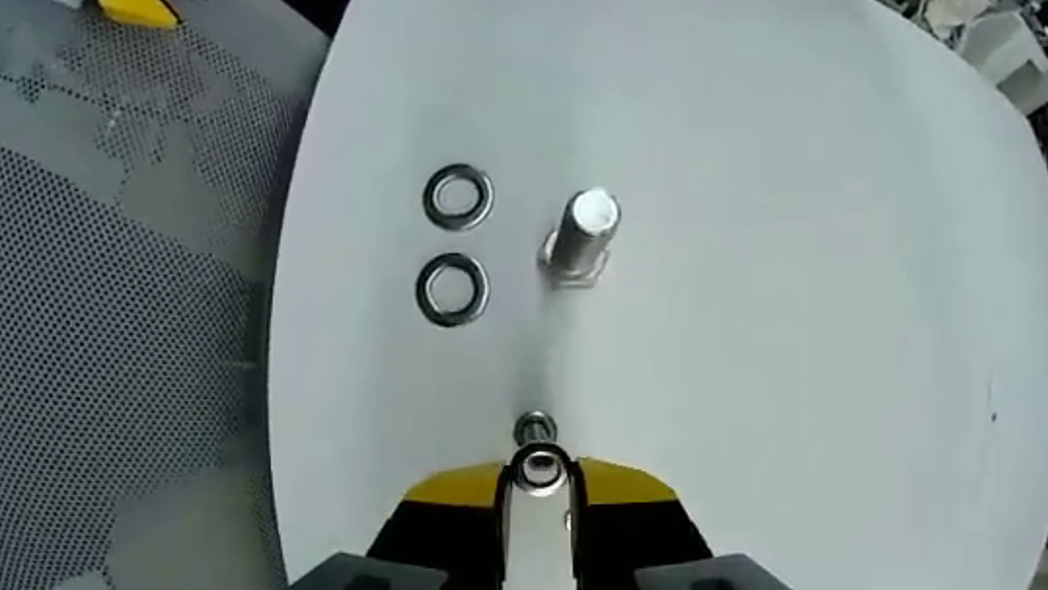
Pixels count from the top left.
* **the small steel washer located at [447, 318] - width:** 35mm
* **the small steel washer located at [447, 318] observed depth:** 191mm
